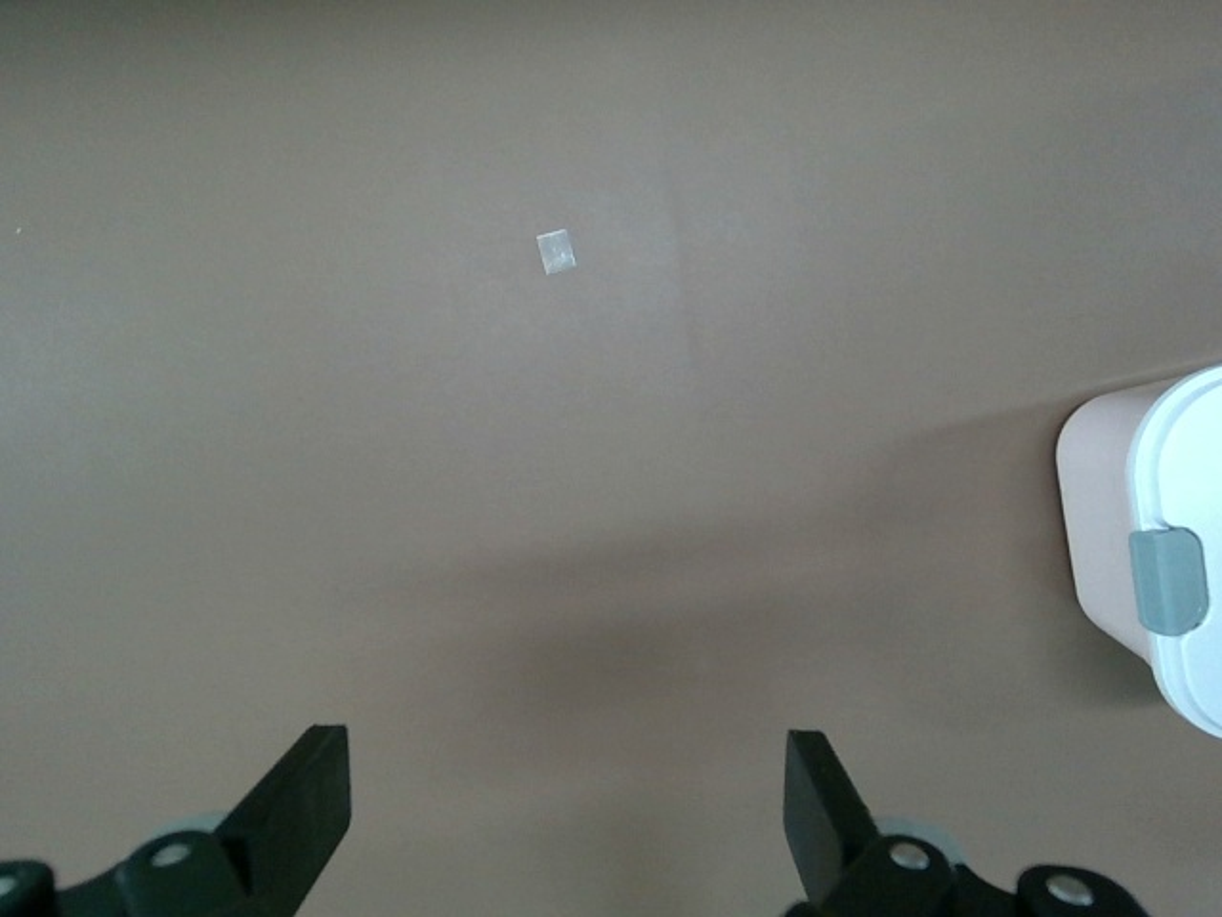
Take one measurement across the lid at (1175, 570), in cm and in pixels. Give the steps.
True span ≈ 20.1 cm
Edges: (1175, 386), (1175, 705)
Span in pixels = 705 − 386 = 319 px
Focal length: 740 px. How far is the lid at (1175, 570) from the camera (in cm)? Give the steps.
Distance from the camera = focal length × true span ÷ span in pixels = 740 × 20.1 ÷ 319 = 46.6 cm
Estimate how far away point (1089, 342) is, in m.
0.57
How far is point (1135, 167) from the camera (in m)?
0.55
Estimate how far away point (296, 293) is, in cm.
57.8
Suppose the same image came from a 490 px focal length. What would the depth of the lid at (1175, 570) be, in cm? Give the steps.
Distance from the camera = focal length × true span ÷ span in pixels = 490 × 20.1 ÷ 319 = 30.9 cm
